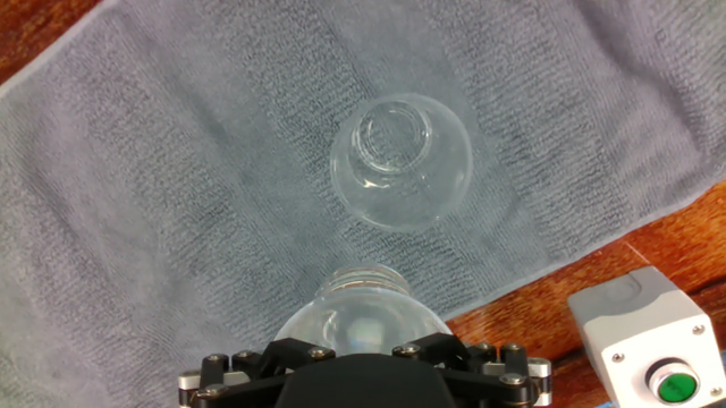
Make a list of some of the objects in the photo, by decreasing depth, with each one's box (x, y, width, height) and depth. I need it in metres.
- gray towel: [0, 0, 726, 408]; 0.377 m
- clear glass cup: [331, 94, 142, 137]; 0.362 m

